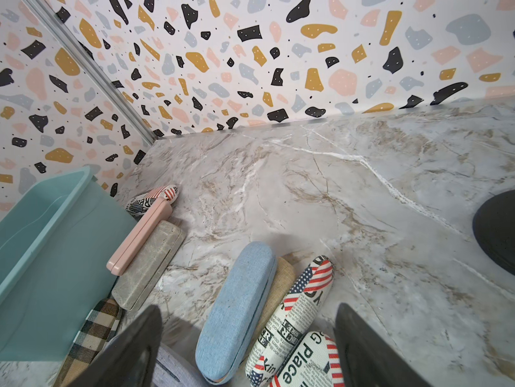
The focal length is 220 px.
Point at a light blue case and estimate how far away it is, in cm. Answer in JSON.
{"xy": [225, 336], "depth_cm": 25.0}
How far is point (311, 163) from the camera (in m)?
0.442
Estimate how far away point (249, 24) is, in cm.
44.5
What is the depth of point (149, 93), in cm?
68.3
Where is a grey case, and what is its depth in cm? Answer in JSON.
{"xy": [135, 284], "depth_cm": 39.3}
